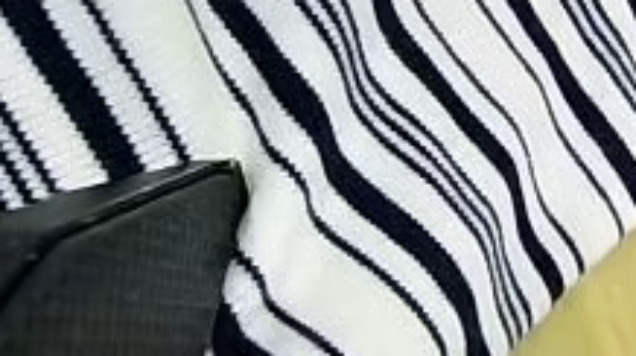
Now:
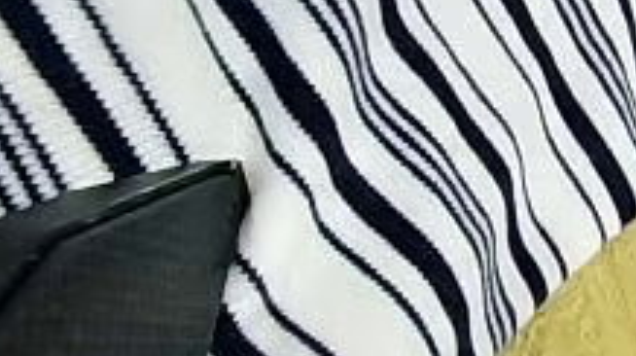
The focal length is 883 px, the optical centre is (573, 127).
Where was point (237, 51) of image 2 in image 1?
moved
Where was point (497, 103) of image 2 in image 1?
moved
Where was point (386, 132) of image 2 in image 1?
moved
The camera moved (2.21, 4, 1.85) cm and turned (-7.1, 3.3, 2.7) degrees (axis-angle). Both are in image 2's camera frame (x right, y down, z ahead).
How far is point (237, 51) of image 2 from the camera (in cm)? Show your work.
In image 1: it moved, so can't triangulate
Depth ≈ 10.1 cm
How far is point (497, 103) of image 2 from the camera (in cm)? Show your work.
In image 1: it moved, so can't triangulate
Depth ≈ 12.8 cm
